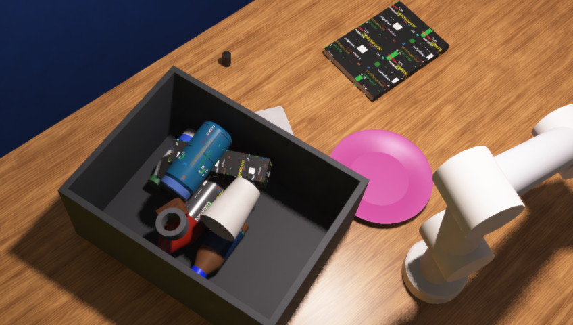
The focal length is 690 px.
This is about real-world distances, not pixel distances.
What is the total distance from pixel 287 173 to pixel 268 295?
22.1 centimetres

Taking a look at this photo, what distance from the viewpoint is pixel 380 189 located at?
1326 millimetres

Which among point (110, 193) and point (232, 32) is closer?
point (110, 193)

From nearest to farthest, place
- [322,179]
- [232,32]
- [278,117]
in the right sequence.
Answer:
[322,179] < [278,117] < [232,32]

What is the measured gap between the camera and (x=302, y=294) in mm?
1149

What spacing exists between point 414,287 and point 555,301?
0.268m

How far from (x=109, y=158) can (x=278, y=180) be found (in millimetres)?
317

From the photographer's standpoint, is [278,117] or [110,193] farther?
[278,117]

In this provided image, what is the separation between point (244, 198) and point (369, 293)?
0.284 m

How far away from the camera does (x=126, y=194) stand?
1.275 metres

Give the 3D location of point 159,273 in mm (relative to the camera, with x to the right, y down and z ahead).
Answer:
(-206, 179, 1120)

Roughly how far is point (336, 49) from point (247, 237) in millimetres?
464

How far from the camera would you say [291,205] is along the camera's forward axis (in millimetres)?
1294

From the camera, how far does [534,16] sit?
1586mm

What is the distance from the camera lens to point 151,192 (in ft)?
4.204

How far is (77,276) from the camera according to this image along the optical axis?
47.03 inches

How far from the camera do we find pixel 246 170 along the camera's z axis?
120.0cm

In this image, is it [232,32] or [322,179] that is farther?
[232,32]

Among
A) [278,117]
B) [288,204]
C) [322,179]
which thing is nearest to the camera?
[322,179]

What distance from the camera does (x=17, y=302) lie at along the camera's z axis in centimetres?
116.3

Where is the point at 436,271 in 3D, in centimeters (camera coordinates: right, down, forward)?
(25.3, 18.3, 116.5)

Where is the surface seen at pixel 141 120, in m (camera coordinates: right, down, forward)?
(-0.251, -0.072, 1.199)

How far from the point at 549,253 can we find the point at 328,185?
446 millimetres
